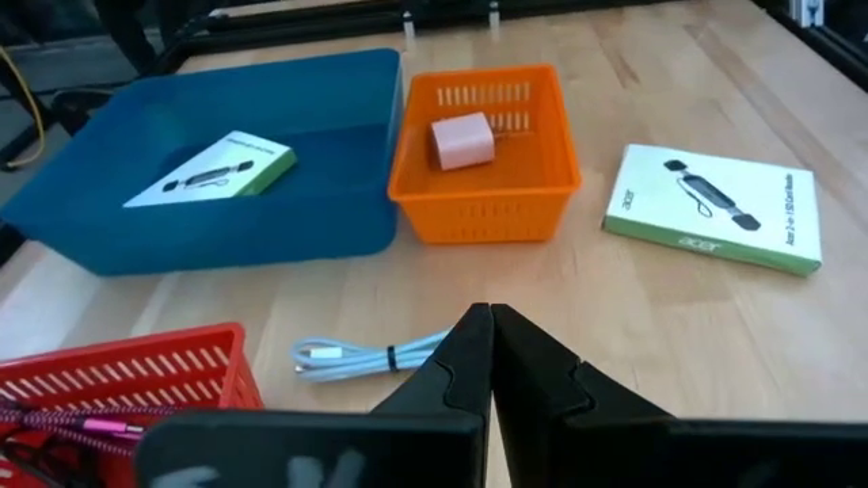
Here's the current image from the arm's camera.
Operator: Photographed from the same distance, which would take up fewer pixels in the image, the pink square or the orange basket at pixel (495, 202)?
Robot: The pink square.
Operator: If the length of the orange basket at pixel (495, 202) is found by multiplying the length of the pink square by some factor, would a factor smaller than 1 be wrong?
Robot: Yes.
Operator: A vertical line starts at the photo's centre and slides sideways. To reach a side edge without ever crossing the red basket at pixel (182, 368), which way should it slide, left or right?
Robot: Right.
